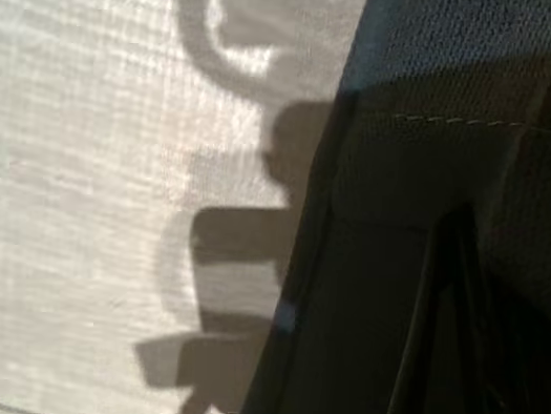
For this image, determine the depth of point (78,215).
Roughly 16.4 centimeters.
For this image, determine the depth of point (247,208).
Roughly 15.3 centimeters.
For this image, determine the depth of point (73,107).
Roughly 15.7 centimeters.
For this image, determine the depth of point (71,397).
Roughly 17.7 centimeters.
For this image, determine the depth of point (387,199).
Roughly 13.3 centimeters.
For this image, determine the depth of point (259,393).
Roughly 16.3 centimeters.
